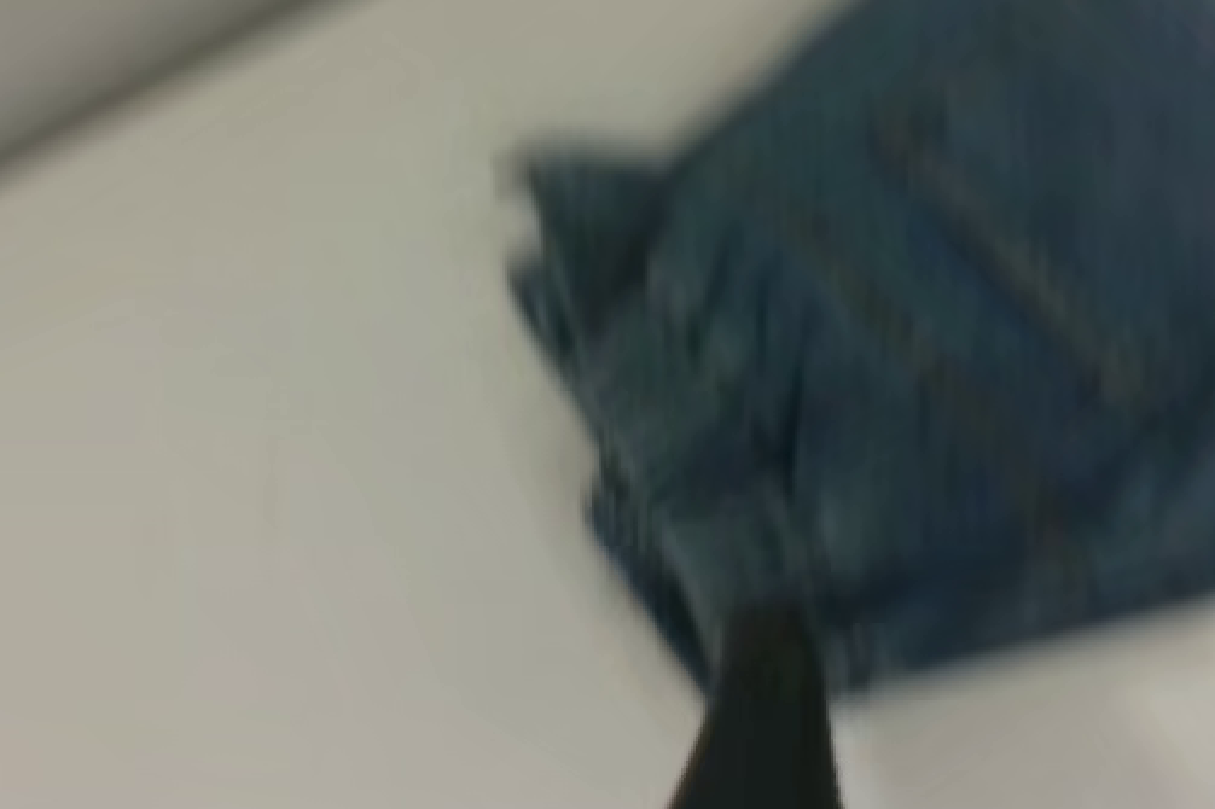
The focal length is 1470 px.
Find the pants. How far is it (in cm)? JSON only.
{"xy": [964, 327], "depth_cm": 46.0}
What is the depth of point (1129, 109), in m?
0.464
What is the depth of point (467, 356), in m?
0.512
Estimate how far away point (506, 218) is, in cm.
51.9
